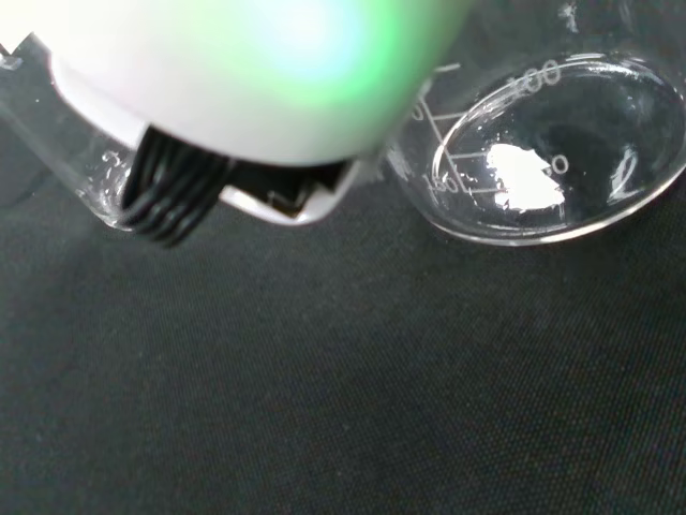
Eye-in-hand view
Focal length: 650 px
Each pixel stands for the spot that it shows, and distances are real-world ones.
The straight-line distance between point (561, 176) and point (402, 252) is 3.6 cm.
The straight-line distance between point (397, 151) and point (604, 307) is 6.5 cm.
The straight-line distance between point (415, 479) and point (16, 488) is 9.5 cm.
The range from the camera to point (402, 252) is 14.2 cm.
